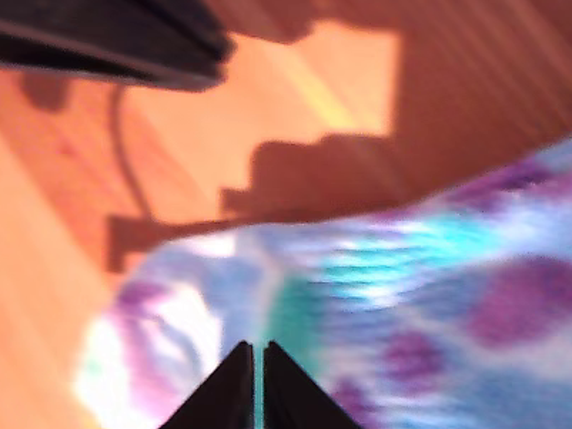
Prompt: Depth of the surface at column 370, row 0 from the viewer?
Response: Looks like 0.164m.

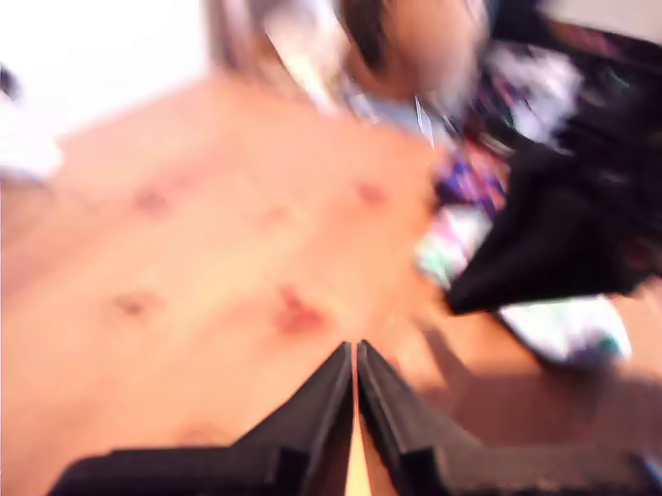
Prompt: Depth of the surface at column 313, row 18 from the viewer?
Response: Looks like 0.758m.

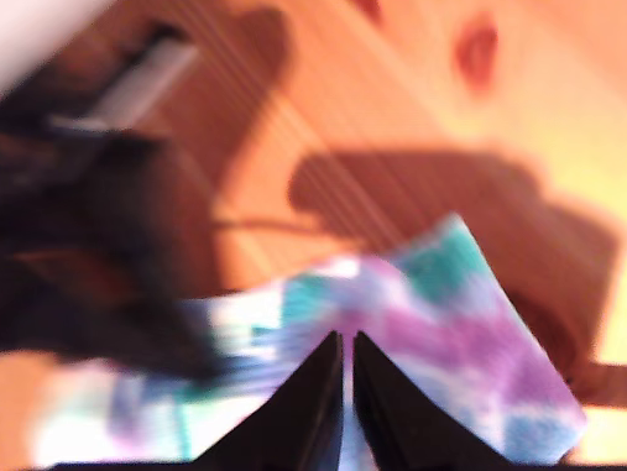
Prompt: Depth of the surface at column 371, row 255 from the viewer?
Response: Looks like 0.217m.

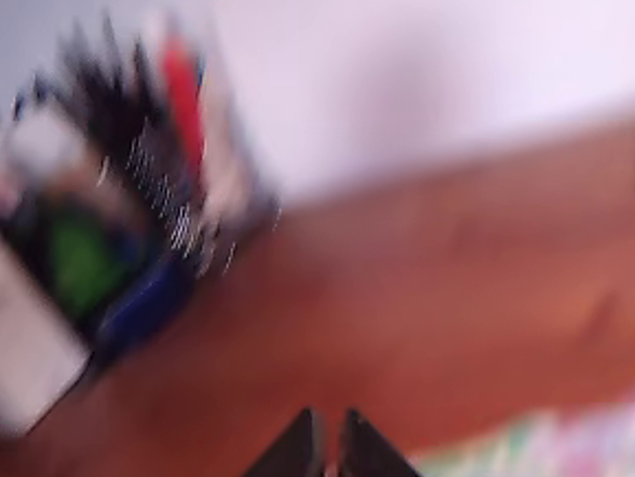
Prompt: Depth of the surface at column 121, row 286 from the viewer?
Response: Looks like 1.034m.

